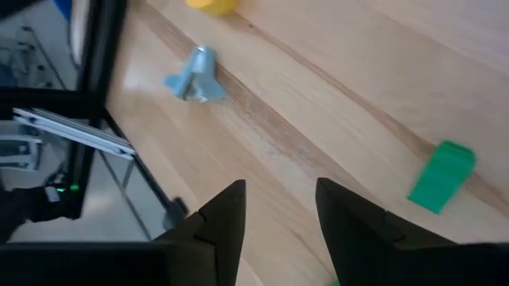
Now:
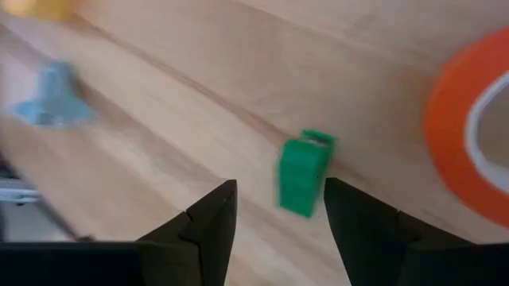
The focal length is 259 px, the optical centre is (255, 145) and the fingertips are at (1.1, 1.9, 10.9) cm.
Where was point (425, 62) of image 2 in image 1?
out of view
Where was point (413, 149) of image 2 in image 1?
out of view
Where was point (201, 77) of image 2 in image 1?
[349, 81]
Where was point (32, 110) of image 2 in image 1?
[178, 83]
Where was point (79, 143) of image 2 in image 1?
[200, 115]
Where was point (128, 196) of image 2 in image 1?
[235, 169]
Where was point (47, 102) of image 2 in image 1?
[193, 79]
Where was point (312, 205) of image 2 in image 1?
[443, 204]
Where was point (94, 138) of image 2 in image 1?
[217, 114]
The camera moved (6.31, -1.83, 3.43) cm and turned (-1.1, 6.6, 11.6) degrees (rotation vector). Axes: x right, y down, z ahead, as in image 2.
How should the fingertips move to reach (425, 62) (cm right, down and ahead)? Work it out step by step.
Same point in image 1: out of view, so can't triangulate
Estimated depth ≈ 9.3 cm
Right of the camera = (x - centre x) · depth / focal length = (425 - 255) · 9.3 / 259 = 6.1 cm
Down from the camera = (y - centre y) · depth / focal length = (62 - 145) · 9.3 / 259 = -3.0 cm
From the fingertips = (right, down, depth) - fingertips = (6.1, -3.0, 9.3) - (1.1, 1.9, 10.9) = (5.0, -4.9, -1.6) cm
Between the fingers? no
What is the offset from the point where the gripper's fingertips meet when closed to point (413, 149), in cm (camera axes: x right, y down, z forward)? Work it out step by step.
Same point in image 1: out of view, so can't triangulate
Estimated depth ≈ 10.2 cm
Right of the camera = (x - centre x) · depth / focal length = (413 - 255) · 10.2 / 259 = 6.2 cm
Down from the camera = (y - centre y) · depth / focal length = (149 - 145) · 10.2 / 259 = 0.2 cm
From the fingertips = (right, down, depth) - fingertips = (6.2, 0.2, 10.2) - (1.1, 1.9, 10.9) = (5.1, -1.7, -0.7) cm
Between the fingers? no
